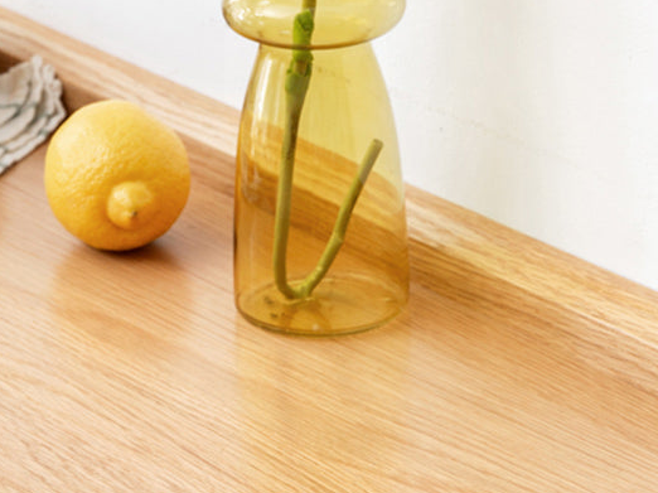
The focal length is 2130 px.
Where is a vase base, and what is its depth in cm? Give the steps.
Pixel: (324, 308)
Endpoints: (240, 312), (405, 304)
Span in the image = sqrt((405 - 240)**2 + (312 - 304)**2) = 165 px
Real span ~ 6.7 cm
Depth = focal length * real span / span in the image = 2130 * 6.7 / 165 = 86.5 cm
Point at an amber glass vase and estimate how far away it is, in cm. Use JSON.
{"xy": [314, 76], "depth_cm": 83.4}
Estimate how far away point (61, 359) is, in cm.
84.6
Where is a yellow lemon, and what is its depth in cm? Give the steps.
Pixel: (116, 175)
Endpoints: (78, 109), (153, 240)
Span in the image = sqrt((153 - 78)**2 + (240 - 109)**2) = 151 px
Real span ~ 6.3 cm
Depth = focal length * real span / span in the image = 2130 * 6.3 / 151 = 88.9 cm
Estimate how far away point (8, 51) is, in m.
1.047
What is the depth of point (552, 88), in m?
0.843
